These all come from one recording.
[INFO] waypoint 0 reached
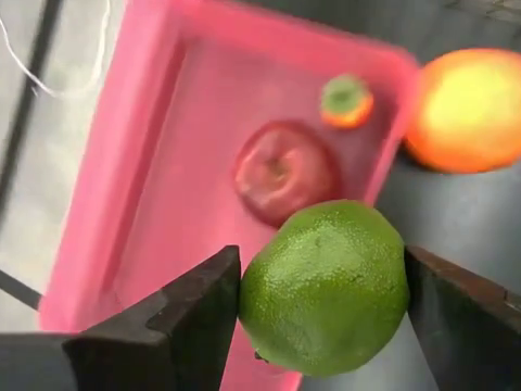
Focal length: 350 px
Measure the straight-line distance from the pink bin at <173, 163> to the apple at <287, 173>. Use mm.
Around 135 mm
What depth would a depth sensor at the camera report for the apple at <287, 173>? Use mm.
Around 191 mm
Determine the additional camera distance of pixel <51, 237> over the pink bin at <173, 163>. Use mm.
Around 1083 mm
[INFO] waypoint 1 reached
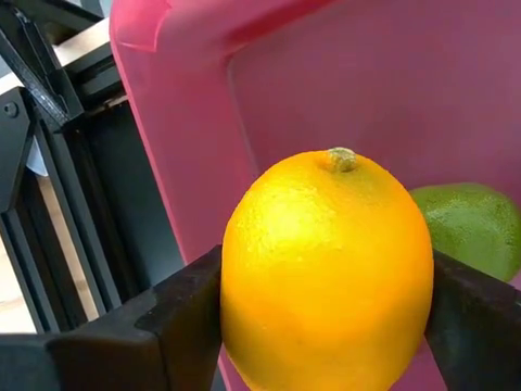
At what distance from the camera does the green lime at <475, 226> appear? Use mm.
Around 112 mm
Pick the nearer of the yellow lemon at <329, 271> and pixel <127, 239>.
The yellow lemon at <329, 271>
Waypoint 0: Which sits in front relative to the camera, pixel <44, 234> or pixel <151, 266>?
Pixel <151, 266>
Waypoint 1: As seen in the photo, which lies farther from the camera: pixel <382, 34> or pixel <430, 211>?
Pixel <382, 34>
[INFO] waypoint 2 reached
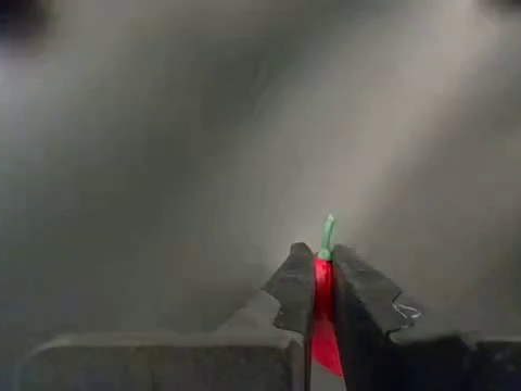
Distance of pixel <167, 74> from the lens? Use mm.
Around 254 mm
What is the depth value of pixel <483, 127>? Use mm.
Around 255 mm
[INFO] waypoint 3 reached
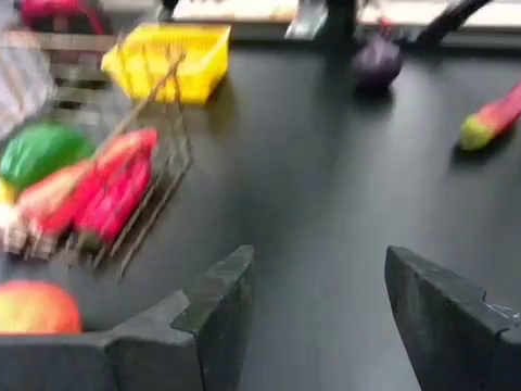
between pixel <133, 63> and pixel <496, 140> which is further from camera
Pixel <133, 63>
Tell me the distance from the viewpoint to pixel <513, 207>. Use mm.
Around 314 mm
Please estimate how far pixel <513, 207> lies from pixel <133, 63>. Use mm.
Around 494 mm
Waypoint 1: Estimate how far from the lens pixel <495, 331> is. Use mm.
Around 62 mm
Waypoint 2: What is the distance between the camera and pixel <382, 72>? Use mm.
Around 262 mm
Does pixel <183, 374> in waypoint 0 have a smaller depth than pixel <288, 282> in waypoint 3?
Yes
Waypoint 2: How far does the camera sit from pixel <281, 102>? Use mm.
Around 252 mm
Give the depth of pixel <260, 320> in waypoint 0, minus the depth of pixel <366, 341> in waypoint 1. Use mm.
22 mm
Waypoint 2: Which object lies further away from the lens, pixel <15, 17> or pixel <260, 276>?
Pixel <15, 17>
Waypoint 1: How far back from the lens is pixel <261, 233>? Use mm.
Around 78 mm
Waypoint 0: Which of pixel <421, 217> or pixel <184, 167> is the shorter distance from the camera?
Pixel <421, 217>
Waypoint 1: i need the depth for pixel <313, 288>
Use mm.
Around 72 mm
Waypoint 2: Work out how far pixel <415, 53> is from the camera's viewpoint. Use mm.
Around 267 mm
